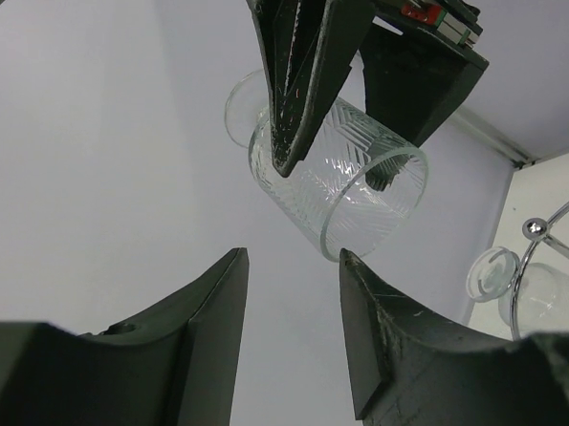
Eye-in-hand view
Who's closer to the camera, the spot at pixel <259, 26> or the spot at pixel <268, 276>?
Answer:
The spot at pixel <259, 26>
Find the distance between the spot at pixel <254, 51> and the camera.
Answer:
68.8 cm
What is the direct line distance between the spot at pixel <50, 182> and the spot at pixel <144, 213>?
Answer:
14.2 cm
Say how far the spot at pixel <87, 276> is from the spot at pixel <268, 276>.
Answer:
26.9 cm
